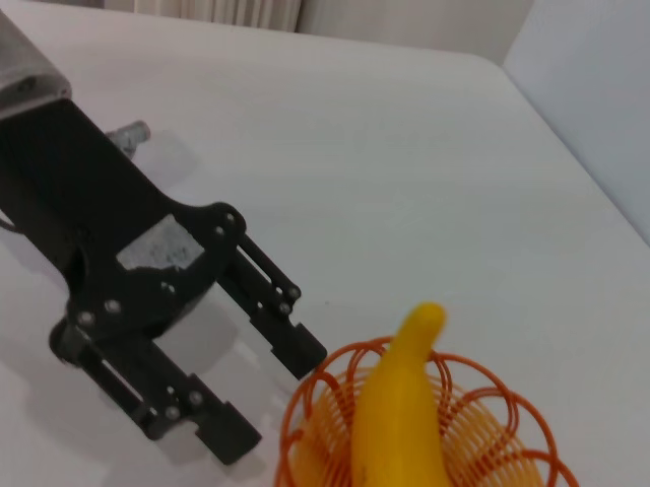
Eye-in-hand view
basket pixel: column 498, row 426
